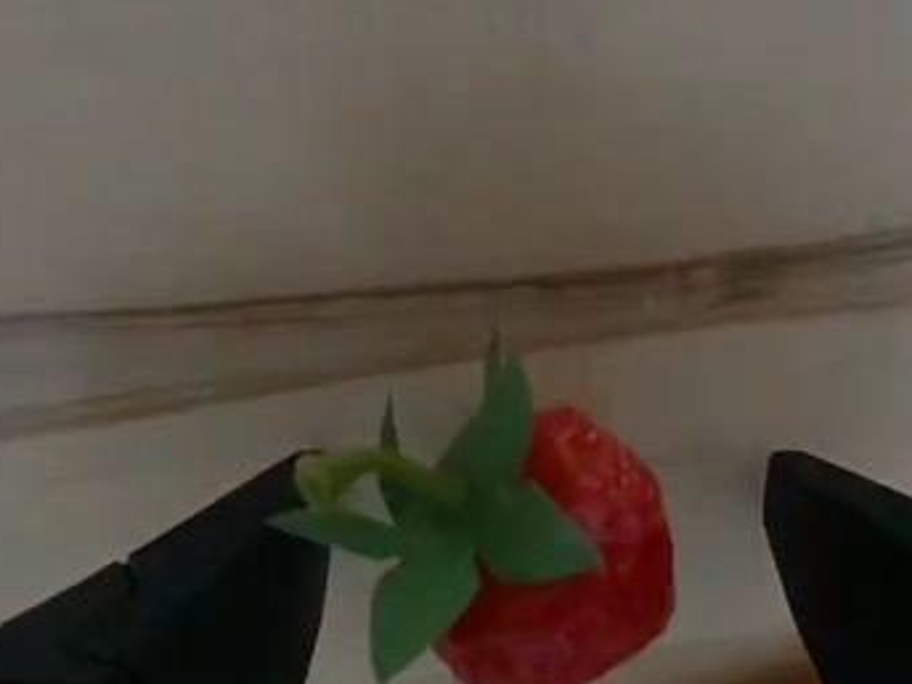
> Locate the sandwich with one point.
I don't see any sandwich in this image.
